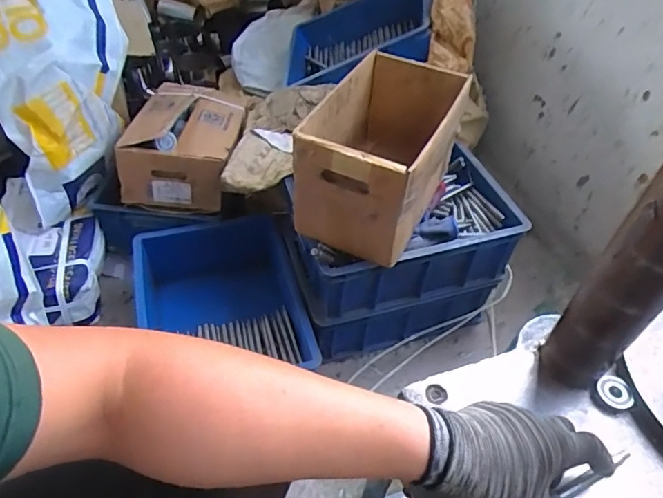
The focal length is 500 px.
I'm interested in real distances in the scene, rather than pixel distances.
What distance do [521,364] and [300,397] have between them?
0.926ft

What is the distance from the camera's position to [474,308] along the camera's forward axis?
40.34 inches

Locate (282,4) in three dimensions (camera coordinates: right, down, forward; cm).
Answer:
(-16.2, -80.0, 164.8)

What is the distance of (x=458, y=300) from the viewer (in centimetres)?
100.2

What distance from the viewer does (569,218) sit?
50.12 inches

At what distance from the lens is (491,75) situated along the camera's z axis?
4.470 feet

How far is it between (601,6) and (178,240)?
3.291ft

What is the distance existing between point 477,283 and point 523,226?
144mm

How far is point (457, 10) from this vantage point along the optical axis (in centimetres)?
114.7

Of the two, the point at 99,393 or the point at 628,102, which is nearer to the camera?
the point at 99,393

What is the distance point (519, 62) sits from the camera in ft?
4.215

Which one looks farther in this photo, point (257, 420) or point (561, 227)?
point (561, 227)

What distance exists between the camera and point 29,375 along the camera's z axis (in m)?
0.305

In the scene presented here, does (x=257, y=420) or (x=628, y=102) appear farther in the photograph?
(x=628, y=102)

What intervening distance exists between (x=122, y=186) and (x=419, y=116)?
0.618 m

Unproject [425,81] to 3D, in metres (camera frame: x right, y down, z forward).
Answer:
(0.166, -0.295, 0.886)

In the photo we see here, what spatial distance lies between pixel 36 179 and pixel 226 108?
0.435m

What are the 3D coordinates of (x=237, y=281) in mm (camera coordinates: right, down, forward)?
(-207, 71, 1114)

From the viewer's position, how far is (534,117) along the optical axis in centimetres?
129.4

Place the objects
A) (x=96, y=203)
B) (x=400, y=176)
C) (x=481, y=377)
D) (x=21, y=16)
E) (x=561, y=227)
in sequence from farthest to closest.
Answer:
(x=561, y=227), (x=96, y=203), (x=21, y=16), (x=400, y=176), (x=481, y=377)

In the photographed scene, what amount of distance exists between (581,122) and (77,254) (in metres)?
1.152

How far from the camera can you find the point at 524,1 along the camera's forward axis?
1.225 metres

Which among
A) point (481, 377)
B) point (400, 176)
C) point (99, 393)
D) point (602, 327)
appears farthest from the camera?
point (400, 176)
